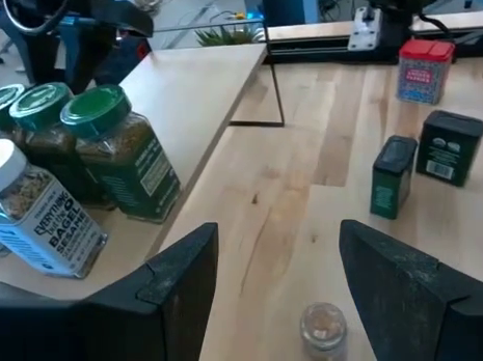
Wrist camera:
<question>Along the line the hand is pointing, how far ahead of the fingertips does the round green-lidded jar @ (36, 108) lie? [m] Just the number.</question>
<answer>0.137</answer>
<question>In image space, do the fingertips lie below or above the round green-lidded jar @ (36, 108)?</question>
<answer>below</answer>
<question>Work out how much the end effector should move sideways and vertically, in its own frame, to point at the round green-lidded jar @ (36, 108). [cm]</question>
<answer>left: 15.5, up: 2.2</answer>
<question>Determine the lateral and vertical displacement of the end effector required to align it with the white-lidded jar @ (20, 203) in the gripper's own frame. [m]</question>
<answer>left: 0.148, down: 0.029</answer>
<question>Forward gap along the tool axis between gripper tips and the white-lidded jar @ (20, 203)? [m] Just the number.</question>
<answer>0.089</answer>
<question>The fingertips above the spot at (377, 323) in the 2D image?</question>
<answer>yes</answer>
